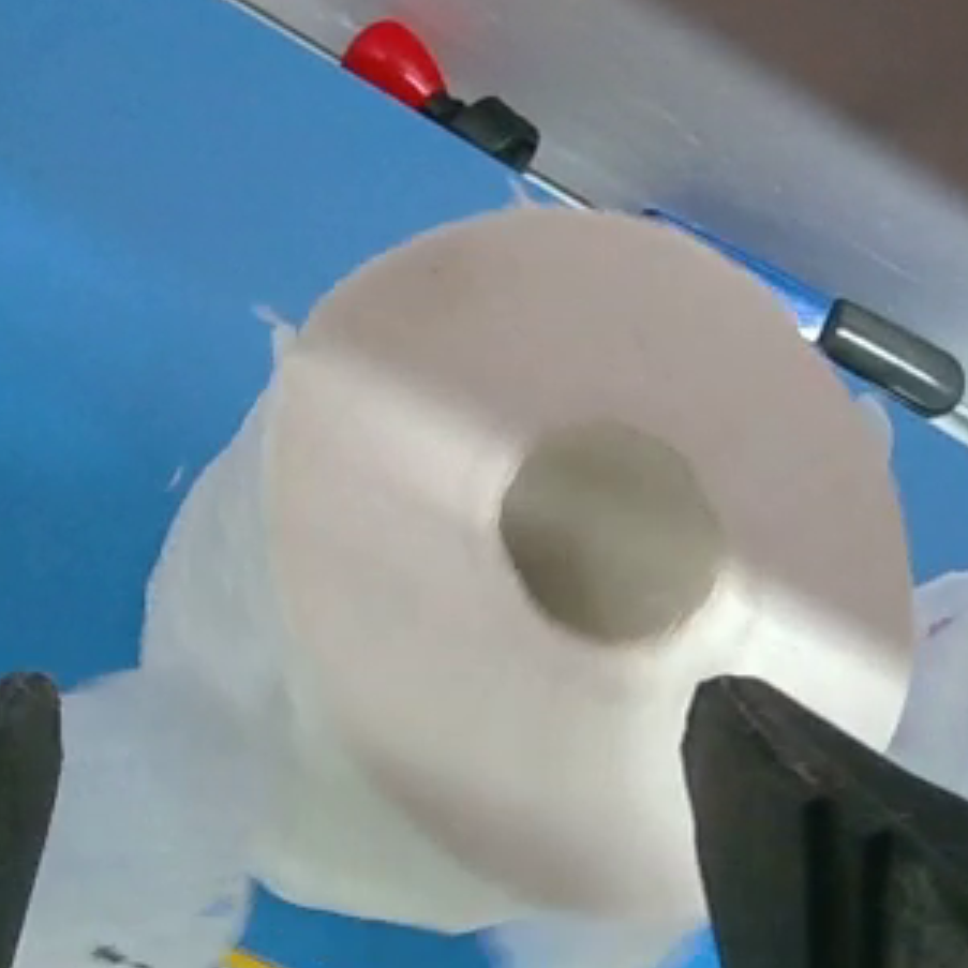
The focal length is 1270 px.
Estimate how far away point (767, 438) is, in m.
0.198
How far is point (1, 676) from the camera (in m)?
0.129
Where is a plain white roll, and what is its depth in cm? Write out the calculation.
Location: (577, 490)
Endpoints: (579, 215), (597, 912)
Span in pixels = √((597 - 579)² + (912 - 215)²) = 697 px
True span ≈ 10.2 cm
Depth = focal length × true span / span in pixels = 1270 × 10.2 / 697 = 18.6 cm
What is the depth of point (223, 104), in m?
0.294
